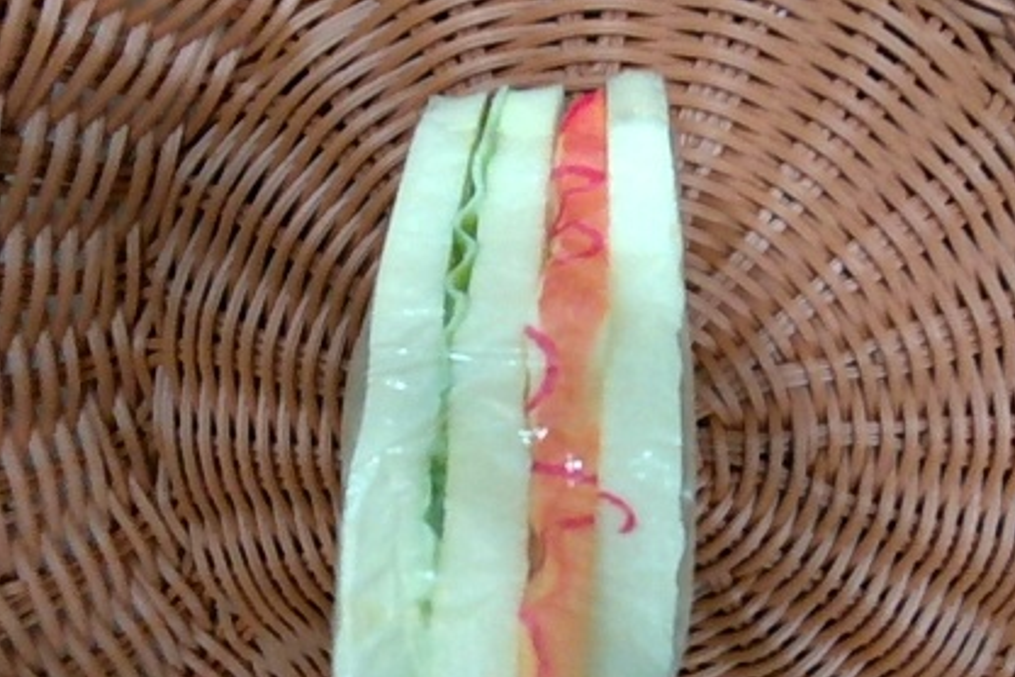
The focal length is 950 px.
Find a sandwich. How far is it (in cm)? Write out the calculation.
Pixel: (512, 590)
Endpoints: (344, 501), (688, 529)
Size in pixels = sqrt((688 - 344)^2 + (529 - 501)^2) = 345 px
Physical size ≈ 4.7 cm
Distance = focal length * physical size / size in pixels = 950 * 4.7 / 345 = 12.9 cm
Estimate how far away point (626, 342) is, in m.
0.14
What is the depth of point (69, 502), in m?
0.21
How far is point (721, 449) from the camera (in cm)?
20.9
